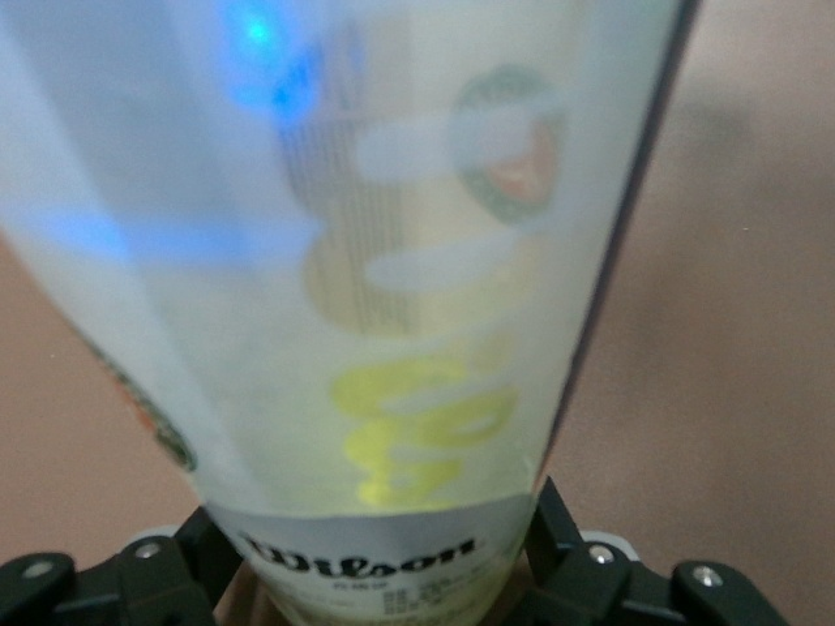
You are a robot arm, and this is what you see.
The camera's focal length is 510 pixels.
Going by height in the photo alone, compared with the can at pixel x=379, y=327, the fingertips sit lower.
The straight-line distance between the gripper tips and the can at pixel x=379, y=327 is 4.7 in.
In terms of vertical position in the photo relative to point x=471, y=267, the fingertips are further down.
